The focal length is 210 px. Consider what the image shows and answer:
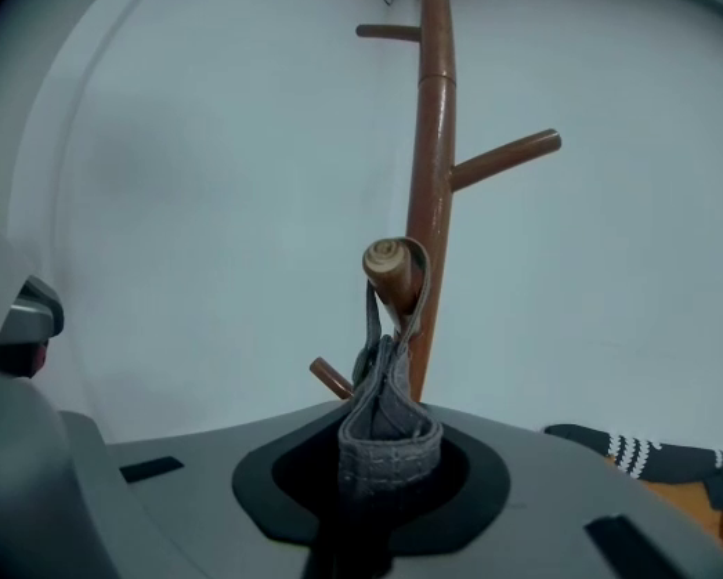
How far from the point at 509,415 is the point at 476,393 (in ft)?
0.42

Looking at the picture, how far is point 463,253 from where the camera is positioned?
22.19 inches

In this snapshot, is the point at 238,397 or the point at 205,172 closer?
the point at 205,172

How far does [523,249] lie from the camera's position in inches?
18.04

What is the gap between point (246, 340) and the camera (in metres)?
0.58

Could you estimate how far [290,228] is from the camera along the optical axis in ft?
1.99

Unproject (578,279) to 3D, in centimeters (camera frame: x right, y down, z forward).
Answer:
(54.9, -2.7, 37.1)

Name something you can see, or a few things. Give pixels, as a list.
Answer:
- strap [390,438]
- peg [391,267]

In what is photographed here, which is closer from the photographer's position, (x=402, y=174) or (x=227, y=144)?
(x=227, y=144)

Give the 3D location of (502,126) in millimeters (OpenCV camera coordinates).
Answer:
(403, -490, 443)

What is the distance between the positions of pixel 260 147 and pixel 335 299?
55.5 centimetres

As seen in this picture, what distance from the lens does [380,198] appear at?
2.380ft

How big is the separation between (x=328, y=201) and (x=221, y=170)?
33.8 cm

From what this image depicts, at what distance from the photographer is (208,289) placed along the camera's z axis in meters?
0.47

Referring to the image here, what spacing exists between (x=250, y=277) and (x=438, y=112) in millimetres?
571

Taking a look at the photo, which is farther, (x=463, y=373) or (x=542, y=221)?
(x=463, y=373)

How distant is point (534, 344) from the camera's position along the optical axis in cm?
45.1

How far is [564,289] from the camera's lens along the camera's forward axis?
396mm
